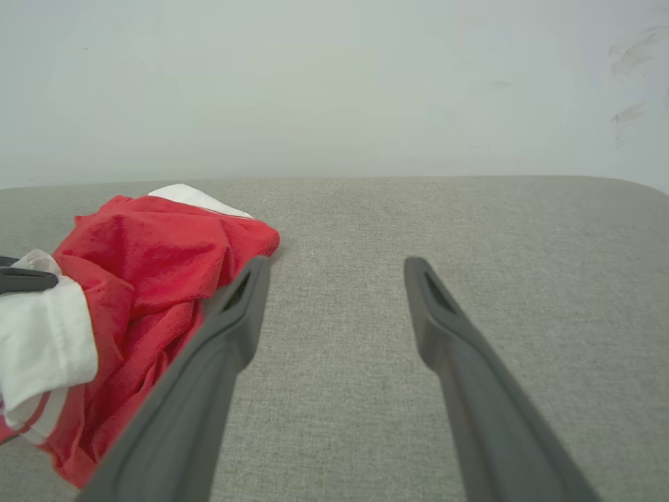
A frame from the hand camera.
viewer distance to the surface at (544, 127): 0.534 metres
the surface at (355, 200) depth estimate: 0.380 metres
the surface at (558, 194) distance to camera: 0.371 metres
